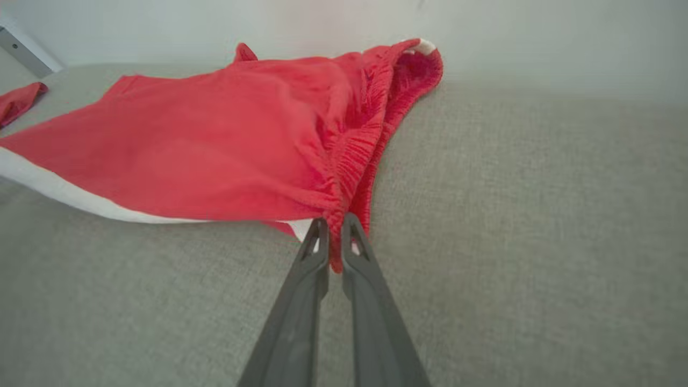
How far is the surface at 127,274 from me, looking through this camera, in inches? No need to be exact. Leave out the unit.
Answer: 6
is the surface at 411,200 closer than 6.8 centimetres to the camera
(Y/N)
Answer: N
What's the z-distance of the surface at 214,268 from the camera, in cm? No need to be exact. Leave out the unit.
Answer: 15
